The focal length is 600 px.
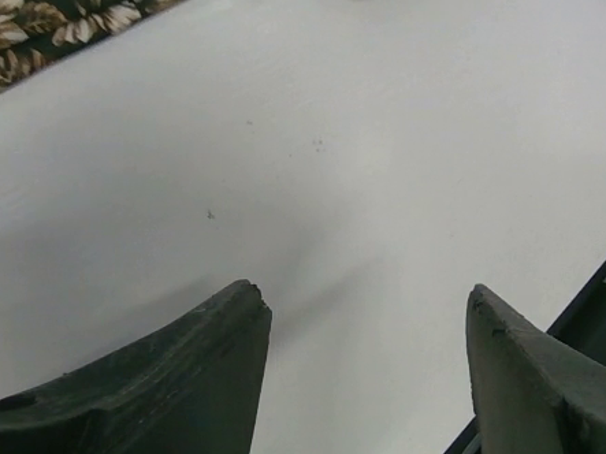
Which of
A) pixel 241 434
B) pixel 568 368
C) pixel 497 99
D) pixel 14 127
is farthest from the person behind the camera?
pixel 497 99

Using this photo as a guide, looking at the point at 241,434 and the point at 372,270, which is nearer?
the point at 241,434

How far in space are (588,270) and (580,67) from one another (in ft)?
0.330

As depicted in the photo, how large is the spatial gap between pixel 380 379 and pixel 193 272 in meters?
0.083

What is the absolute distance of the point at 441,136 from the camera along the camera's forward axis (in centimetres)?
22.7

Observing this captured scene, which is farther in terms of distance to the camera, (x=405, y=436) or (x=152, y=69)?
(x=405, y=436)

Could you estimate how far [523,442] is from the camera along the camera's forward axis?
80 mm

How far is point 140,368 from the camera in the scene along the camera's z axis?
0.094 m

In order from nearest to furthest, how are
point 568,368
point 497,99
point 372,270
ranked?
1. point 568,368
2. point 372,270
3. point 497,99

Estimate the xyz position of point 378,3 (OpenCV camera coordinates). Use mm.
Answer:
(27, -80, 209)

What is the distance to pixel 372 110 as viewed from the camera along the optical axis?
8.27 inches

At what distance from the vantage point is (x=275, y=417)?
195 millimetres

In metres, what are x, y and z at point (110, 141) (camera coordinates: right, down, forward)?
(-0.051, -0.023, 0.166)

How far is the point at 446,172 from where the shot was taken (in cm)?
22.9

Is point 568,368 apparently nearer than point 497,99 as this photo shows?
Yes

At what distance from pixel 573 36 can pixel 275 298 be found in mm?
195

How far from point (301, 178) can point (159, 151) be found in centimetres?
4.6

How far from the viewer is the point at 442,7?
0.739ft

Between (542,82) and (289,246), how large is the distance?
148 millimetres

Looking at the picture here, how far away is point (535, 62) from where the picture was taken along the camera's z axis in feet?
0.838

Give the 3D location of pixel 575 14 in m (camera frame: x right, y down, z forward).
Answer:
(0.131, -0.103, 0.269)

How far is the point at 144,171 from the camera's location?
0.562 ft

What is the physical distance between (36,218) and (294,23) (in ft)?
0.316
